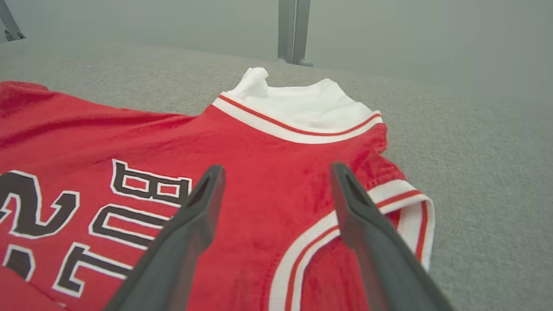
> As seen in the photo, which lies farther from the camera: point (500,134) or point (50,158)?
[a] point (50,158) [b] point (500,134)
[b] point (500,134)
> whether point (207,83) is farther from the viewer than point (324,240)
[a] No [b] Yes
[b] Yes
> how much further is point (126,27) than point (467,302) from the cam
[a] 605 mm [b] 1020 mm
[a] 605 mm
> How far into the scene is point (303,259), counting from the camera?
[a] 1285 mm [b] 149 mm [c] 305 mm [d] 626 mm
[b] 149 mm
